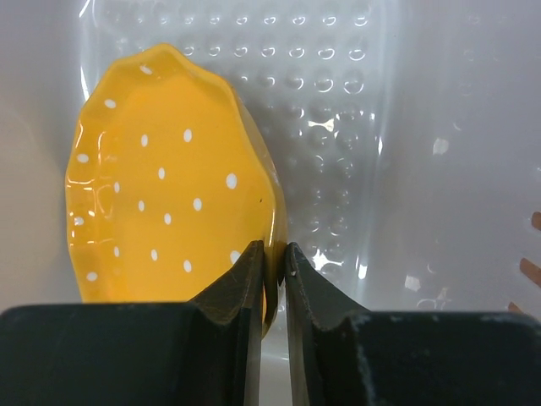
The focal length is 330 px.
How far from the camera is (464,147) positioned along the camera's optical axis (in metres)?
0.19

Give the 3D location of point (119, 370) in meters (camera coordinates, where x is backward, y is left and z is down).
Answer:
(-0.030, 0.015, 0.015)

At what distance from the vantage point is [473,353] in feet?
0.10

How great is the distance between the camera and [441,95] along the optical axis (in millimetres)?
188

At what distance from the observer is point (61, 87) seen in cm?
22.0

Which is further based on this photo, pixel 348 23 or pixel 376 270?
pixel 376 270

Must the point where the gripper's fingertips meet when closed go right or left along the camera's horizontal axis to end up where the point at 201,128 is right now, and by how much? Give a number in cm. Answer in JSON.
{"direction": "left", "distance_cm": 4.2}

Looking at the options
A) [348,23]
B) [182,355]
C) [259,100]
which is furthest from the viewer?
[259,100]

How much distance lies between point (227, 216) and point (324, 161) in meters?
0.07

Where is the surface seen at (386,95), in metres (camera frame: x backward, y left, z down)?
(-0.195, -0.064, -0.067)

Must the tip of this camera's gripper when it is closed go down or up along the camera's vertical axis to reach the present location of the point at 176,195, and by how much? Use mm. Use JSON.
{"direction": "up", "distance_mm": 26}

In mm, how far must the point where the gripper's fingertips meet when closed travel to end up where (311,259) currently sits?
85

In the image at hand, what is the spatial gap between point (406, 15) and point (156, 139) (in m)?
0.16

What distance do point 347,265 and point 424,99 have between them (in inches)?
4.46

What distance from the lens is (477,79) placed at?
0.601 feet

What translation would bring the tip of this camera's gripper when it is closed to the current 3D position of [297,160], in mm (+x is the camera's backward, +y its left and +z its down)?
(-66, -15, -49)

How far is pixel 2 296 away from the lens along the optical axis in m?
0.20

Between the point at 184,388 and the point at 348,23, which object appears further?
the point at 348,23

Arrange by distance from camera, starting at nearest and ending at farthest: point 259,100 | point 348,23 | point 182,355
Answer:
1. point 182,355
2. point 348,23
3. point 259,100

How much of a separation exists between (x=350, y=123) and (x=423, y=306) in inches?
5.15

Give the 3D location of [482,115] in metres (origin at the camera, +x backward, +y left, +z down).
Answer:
(-0.187, -0.116, -0.053)

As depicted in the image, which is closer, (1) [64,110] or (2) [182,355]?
(2) [182,355]

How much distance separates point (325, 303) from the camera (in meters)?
0.08

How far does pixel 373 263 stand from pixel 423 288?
0.04m

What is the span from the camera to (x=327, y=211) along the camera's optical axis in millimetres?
219

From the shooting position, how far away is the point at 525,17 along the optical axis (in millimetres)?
173

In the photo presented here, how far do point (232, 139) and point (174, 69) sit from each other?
0.06m
